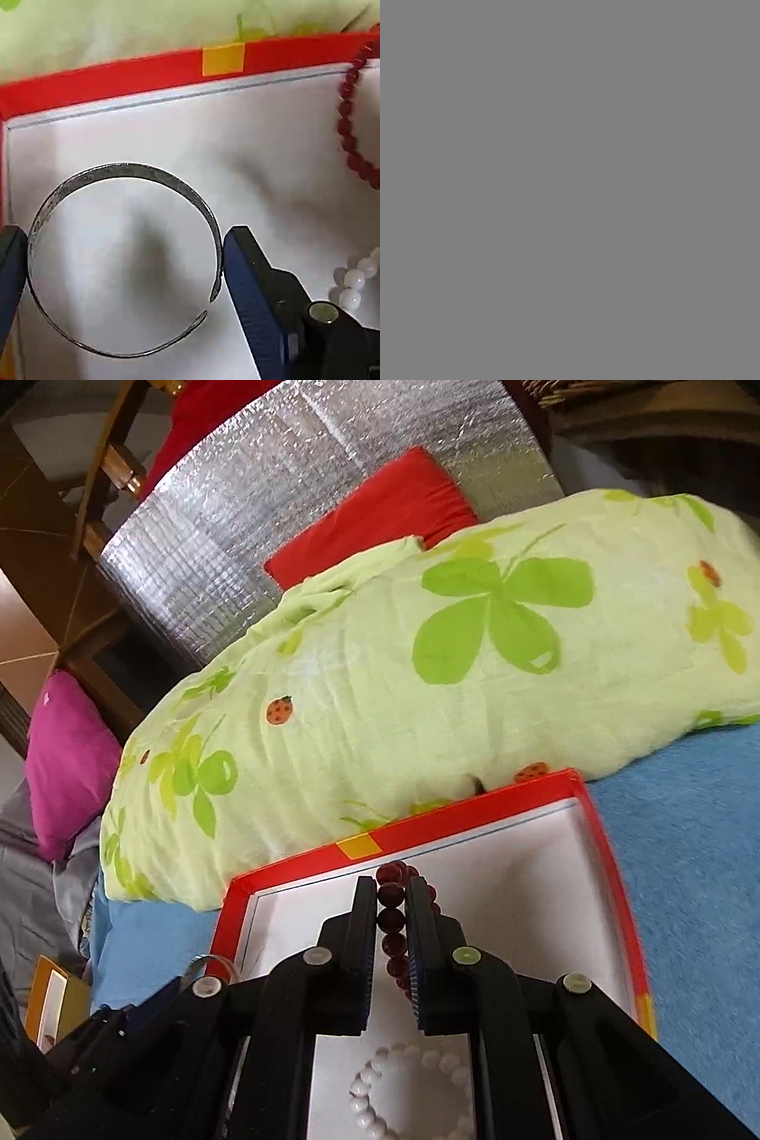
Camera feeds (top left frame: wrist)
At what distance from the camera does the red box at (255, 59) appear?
From where the picture was taken, the red box at (255, 59) is about 21.9 centimetres away.

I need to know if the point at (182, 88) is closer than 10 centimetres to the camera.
no

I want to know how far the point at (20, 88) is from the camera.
The distance between the lens and the point at (20, 88) is 18.3 centimetres.

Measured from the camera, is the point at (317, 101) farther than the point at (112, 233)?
yes

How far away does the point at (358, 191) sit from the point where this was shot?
From where the picture was taken, the point at (358, 191) is about 19.6 centimetres away.

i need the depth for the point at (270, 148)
The distance between the lens and the point at (270, 148) is 20.4 centimetres.

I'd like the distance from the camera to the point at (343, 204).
The depth of the point at (343, 204) is 19.1 centimetres.

